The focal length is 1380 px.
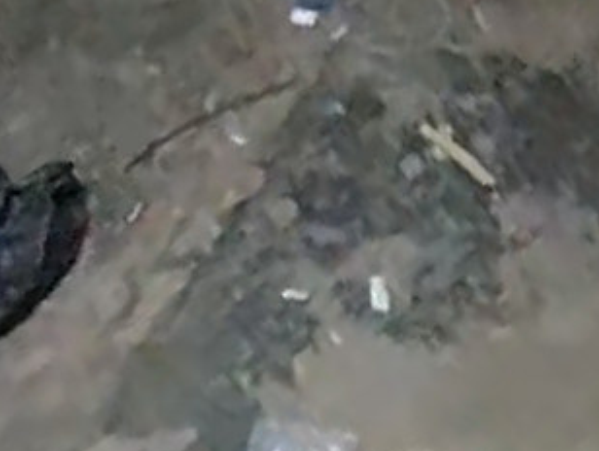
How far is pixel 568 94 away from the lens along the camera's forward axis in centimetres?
179.9

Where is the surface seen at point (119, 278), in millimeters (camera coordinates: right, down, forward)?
(-221, 66, 1705)

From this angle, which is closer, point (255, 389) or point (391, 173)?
point (255, 389)

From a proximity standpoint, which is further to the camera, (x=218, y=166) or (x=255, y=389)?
(x=218, y=166)

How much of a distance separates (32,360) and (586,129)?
2.487ft

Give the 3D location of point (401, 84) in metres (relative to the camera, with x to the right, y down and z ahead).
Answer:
(0.136, -0.188, 1.838)

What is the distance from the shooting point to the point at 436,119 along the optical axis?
1.791 metres

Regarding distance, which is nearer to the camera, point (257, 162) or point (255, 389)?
point (255, 389)

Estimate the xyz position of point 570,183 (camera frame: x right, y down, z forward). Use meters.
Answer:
(0.347, -0.053, 1.751)

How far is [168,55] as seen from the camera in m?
1.954

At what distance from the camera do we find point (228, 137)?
182.3 centimetres

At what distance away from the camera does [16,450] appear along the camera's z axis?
1.601 meters

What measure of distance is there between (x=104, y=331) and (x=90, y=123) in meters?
0.288

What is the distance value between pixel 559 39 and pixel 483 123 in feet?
0.597

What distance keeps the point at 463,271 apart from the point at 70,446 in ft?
1.696

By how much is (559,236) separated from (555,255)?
0.029 m

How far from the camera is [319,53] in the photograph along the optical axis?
6.154ft

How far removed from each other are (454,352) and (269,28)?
55.8 cm

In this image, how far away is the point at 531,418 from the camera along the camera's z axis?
5.208 ft

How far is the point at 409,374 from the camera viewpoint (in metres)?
1.631

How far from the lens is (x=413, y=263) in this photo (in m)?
1.712
